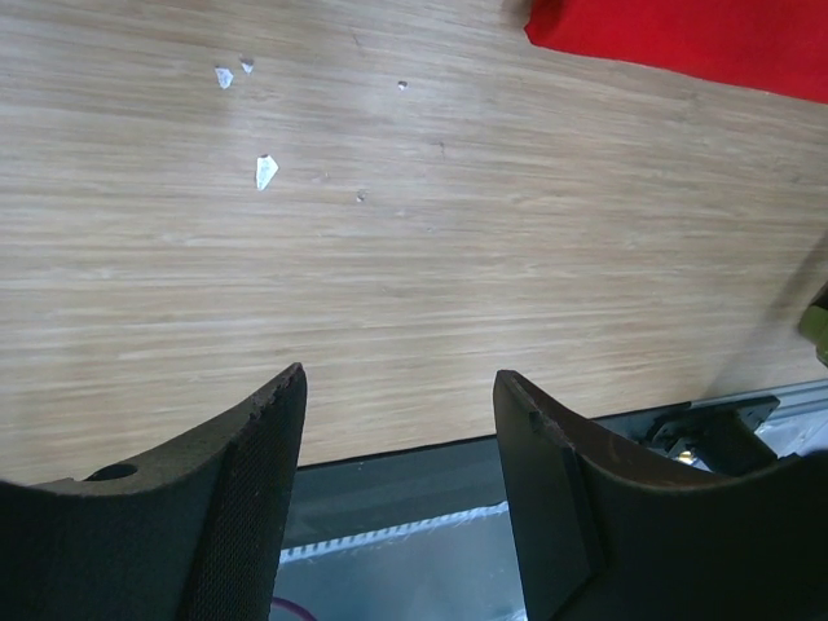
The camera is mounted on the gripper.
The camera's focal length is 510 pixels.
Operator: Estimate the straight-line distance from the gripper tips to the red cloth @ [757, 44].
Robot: approx 25.5 centimeters
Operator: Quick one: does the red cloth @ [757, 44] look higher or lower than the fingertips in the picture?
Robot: higher
